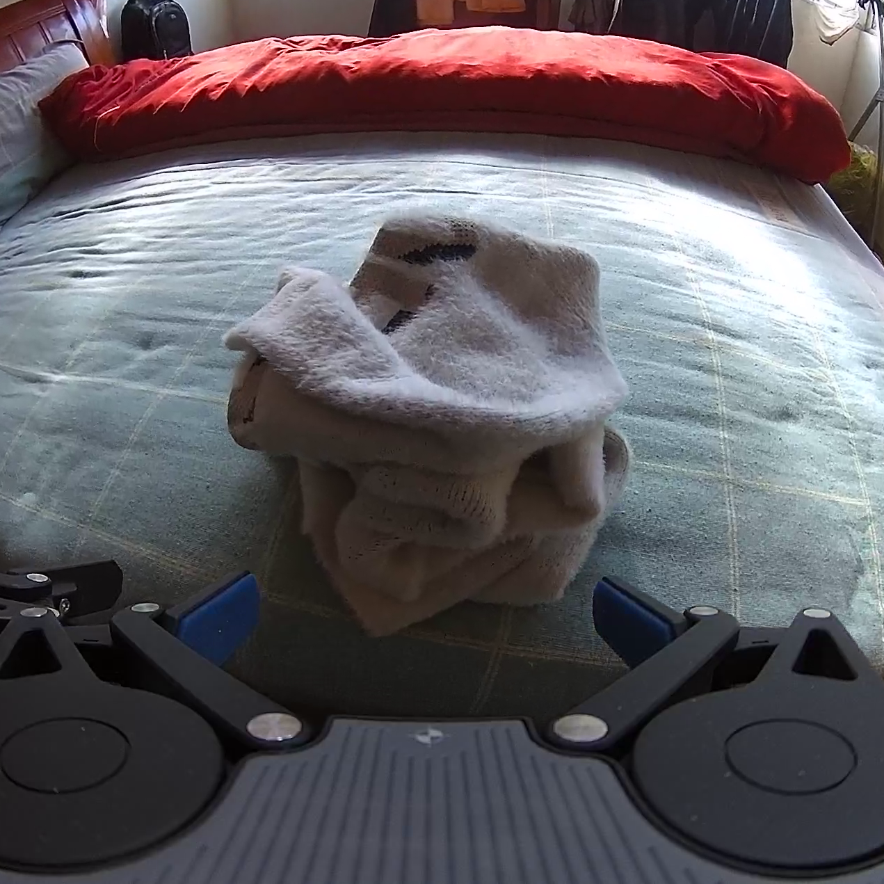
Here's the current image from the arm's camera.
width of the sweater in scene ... 0.21 m
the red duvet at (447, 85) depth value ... 0.71 m
